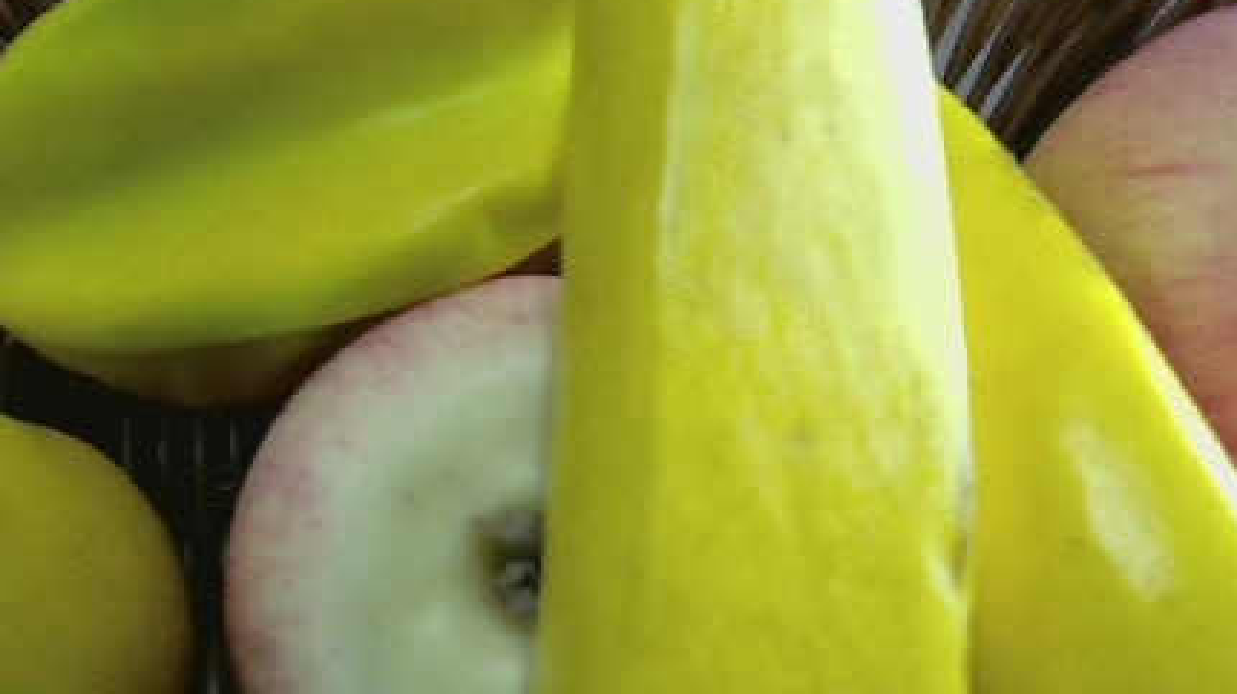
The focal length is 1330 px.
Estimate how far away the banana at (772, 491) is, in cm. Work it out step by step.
True size ≈ 3.7 cm
Opposite edges: (554, 453), (968, 526)
Apparent size = √((968 - 554)² + (526 - 453)²) = 420 px
Distance = focal length · true size / apparent size = 1330 · 3.7 / 420 = 11.7 cm
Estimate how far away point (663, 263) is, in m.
0.119
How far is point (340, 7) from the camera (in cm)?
15.7
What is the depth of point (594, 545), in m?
0.117
